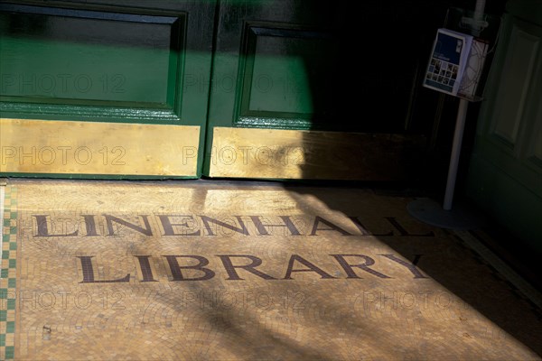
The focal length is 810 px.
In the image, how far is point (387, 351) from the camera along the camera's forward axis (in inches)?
142

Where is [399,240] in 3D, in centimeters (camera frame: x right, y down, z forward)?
(75, 35, 470)

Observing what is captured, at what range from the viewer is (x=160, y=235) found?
14.6ft

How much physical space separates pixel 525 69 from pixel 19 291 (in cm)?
308

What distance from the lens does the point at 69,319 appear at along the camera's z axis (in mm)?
3578

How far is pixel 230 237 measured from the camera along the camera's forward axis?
4488 millimetres

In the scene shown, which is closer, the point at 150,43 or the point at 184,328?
the point at 184,328

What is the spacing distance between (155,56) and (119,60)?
0.21 meters

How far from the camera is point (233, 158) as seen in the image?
5113 mm

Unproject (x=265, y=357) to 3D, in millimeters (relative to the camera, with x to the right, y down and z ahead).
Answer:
(-25, 763, 3482)

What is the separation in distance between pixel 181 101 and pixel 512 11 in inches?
81.5

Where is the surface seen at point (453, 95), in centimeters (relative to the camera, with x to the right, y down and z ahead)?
(105, -49, 466)

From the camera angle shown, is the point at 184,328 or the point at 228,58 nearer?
the point at 184,328

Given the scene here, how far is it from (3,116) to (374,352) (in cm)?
255

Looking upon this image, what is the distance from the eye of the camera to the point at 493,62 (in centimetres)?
504

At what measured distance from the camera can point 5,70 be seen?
15.1 ft

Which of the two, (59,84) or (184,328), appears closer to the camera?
(184,328)

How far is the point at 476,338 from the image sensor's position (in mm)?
3791

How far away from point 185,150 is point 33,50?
42.3 inches

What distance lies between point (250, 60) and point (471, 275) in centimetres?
181

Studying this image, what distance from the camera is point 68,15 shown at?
4531mm
